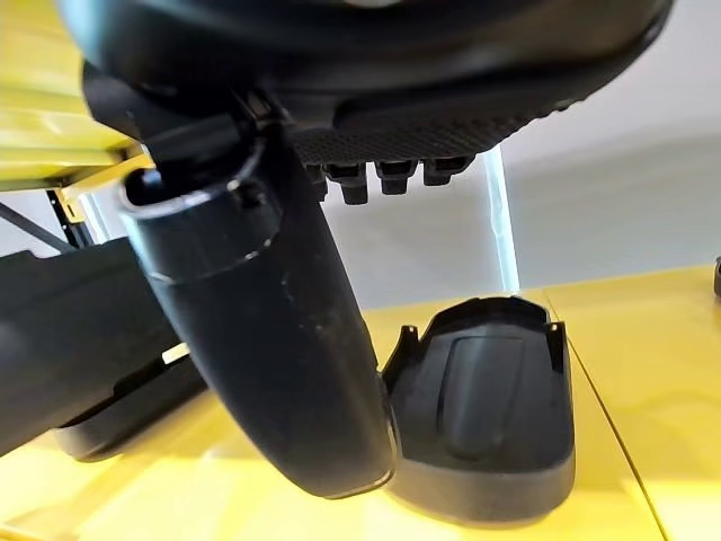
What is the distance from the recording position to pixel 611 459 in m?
0.207

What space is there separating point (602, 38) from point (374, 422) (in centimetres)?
8.1

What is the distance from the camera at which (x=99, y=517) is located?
0.275 m

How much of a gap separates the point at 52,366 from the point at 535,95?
1.349 ft

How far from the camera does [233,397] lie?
0.226 ft

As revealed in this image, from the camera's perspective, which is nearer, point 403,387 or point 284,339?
point 284,339

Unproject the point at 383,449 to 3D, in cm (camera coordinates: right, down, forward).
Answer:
(0.6, 4.2, 8.4)

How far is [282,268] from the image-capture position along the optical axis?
0.060 metres

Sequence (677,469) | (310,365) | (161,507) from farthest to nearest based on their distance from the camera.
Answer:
1. (161,507)
2. (677,469)
3. (310,365)

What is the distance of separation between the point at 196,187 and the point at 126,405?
0.437 m

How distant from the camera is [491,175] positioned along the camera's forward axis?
2.706 ft

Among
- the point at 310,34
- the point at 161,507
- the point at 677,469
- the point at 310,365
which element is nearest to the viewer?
the point at 310,34

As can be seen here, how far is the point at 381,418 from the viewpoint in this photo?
3.24 inches

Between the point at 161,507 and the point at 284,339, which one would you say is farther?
the point at 161,507

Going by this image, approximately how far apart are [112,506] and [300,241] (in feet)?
1.177

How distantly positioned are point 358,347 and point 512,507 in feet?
0.583

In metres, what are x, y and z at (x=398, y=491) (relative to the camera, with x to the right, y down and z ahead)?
(0.025, 0.136, 0.216)

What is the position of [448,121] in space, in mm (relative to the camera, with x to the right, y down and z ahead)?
(16, -29, 62)

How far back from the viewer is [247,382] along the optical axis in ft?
0.220

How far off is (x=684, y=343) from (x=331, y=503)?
0.324 metres

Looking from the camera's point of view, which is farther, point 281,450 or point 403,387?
point 403,387

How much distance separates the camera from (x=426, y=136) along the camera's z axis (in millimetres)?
68

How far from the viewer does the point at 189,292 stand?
59 millimetres
